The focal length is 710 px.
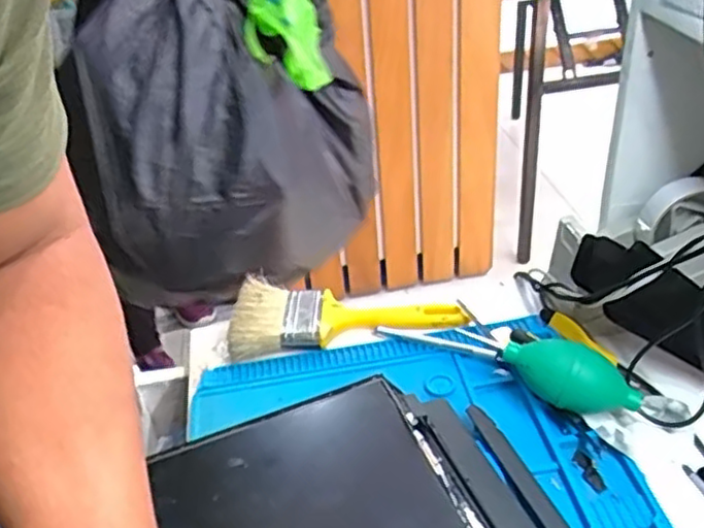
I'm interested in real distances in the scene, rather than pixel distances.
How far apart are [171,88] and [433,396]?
2.247 ft

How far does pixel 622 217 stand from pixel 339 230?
58.2 cm

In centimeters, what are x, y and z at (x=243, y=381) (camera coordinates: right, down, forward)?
(-9.5, 10.3, 62.9)

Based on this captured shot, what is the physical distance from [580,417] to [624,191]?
251mm

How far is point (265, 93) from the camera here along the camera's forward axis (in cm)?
112.1

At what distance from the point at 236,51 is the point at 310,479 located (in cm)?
75.9

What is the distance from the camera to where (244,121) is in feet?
3.539

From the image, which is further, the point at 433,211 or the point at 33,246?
the point at 433,211

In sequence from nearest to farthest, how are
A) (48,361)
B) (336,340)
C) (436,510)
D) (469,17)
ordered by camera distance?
1. (48,361)
2. (436,510)
3. (336,340)
4. (469,17)

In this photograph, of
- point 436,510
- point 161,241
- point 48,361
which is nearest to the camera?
point 48,361

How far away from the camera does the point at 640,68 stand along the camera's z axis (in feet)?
2.085

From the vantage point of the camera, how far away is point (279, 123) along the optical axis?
1.121 m

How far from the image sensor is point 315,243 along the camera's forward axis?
1149 millimetres

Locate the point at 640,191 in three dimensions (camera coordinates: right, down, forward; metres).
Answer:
(0.268, -0.067, 0.652)

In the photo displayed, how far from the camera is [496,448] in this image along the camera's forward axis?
0.523m

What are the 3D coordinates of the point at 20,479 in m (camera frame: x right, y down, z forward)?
(-0.164, 0.106, 0.357)

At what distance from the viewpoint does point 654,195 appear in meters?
0.618

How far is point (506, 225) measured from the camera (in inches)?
85.41

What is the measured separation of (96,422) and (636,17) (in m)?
0.543

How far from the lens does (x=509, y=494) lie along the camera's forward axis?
490 millimetres

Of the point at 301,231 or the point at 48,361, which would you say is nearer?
the point at 48,361

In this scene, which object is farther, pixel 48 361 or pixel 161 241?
pixel 161 241

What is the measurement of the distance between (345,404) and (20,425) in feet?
0.905
